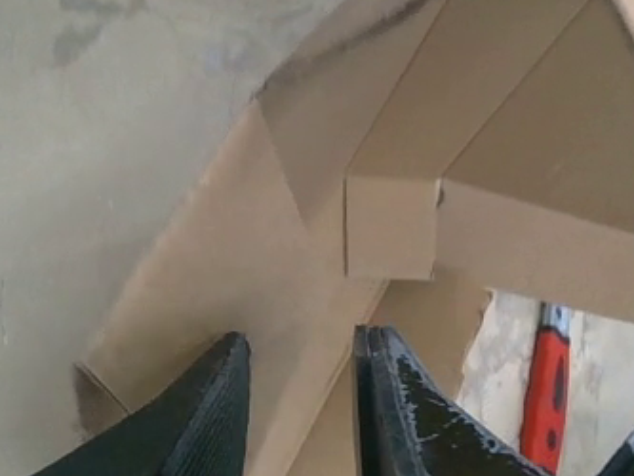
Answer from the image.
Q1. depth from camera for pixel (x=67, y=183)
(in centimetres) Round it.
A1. Close to 36 cm.

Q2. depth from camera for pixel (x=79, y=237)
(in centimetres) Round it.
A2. Close to 36 cm.

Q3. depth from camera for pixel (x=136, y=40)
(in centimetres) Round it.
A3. Close to 40 cm.

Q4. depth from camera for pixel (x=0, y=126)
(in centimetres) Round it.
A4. Close to 34 cm.

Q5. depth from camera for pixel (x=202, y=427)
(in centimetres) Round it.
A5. Close to 10 cm.

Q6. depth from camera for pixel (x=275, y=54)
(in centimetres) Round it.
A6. Close to 46 cm.

